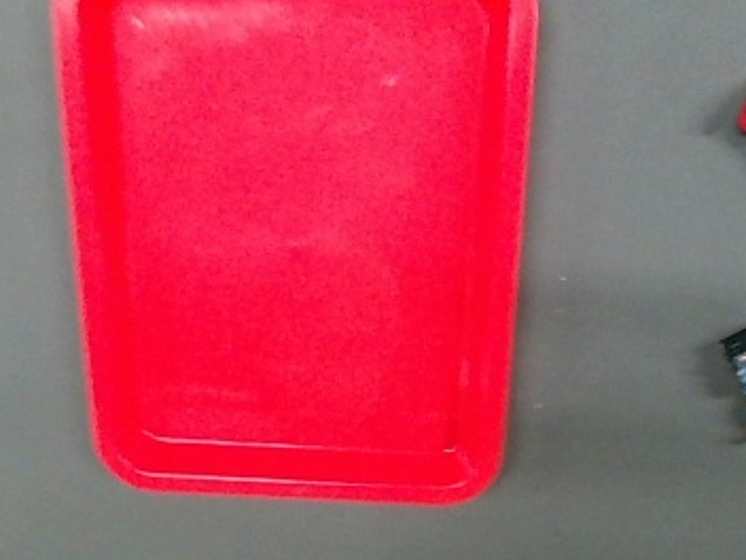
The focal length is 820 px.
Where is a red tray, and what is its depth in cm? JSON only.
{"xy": [302, 215], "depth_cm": 50.5}
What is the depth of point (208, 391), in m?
0.55
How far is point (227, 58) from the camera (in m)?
0.48
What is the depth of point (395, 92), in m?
0.48
